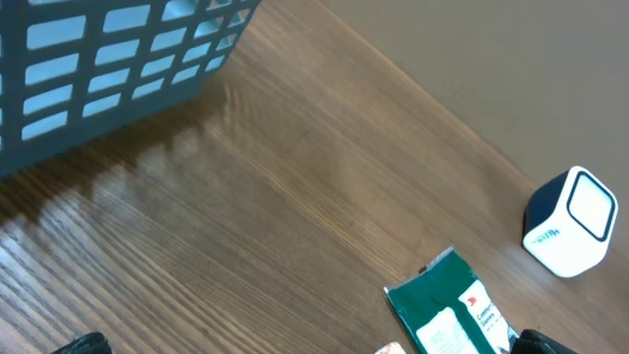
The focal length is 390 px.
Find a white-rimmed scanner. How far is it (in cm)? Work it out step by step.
Pixel: (569, 217)
Opposite edges: (538, 190), (603, 255)
Span in the image = √((603 - 538)² + (255 - 190)²) = 92 px
Physical span ≈ 11.9 cm
Distance from the camera = focal length · physical span / span in the image = 390 · 11.9 / 92 = 50.4 cm
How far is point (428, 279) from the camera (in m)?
0.38
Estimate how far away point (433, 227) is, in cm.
43.9
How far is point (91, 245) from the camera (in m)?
0.25
